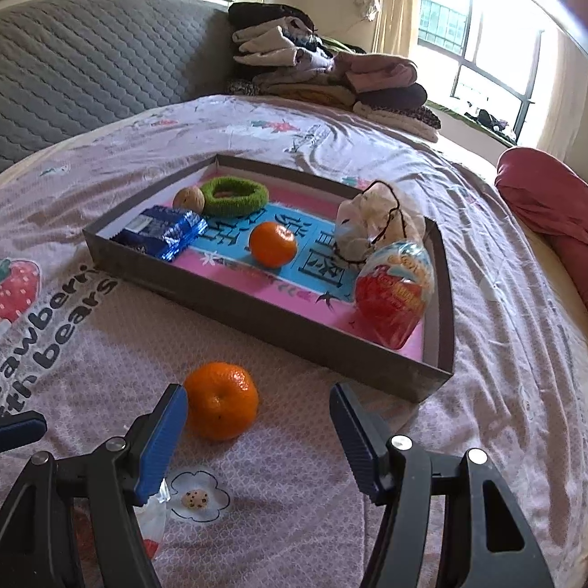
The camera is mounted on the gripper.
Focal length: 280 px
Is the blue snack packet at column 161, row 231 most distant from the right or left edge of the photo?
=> Right.
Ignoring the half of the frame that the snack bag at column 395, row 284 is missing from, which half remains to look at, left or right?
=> Right.
